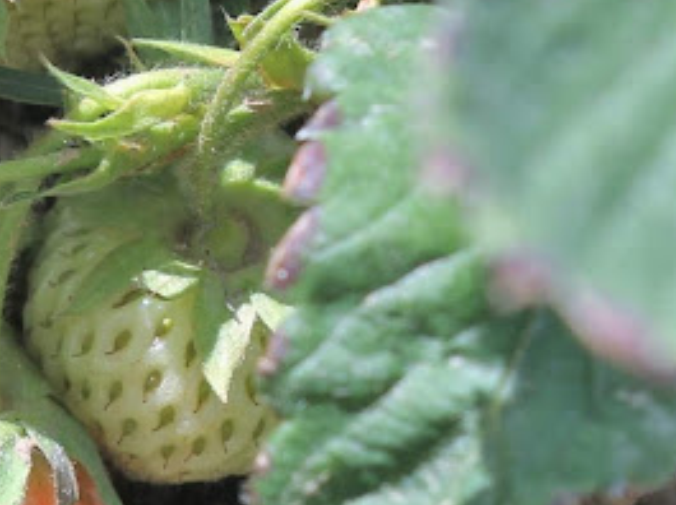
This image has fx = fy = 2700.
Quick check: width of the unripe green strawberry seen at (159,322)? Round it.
About 0.02 meters
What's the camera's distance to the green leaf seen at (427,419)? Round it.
About 0.18 meters
